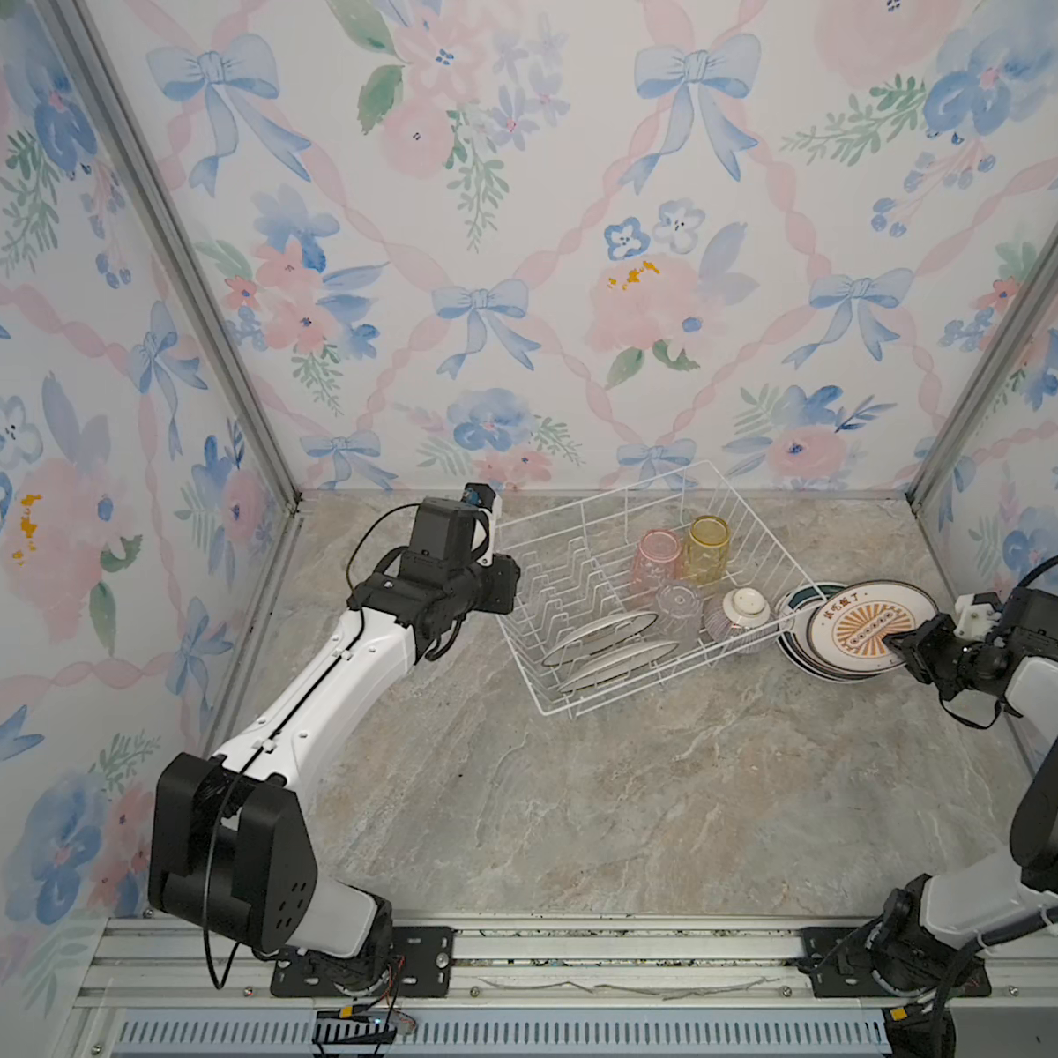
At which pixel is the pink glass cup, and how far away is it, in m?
(657, 572), 1.032 m
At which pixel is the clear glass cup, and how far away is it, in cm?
(673, 616), 93.2 cm
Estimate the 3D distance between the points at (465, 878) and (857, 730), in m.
0.58
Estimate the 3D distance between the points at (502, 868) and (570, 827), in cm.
9.9
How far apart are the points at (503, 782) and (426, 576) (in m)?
0.38
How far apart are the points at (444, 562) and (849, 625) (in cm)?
64.2
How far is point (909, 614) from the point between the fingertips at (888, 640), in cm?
5.0
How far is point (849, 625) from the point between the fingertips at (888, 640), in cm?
6.0
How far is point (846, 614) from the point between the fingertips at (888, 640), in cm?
8.0
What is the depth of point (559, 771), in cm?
90.1
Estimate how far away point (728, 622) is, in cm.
97.8
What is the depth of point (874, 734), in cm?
94.0
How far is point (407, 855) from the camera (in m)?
0.83
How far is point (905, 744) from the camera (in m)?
0.93
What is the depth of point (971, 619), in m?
0.86
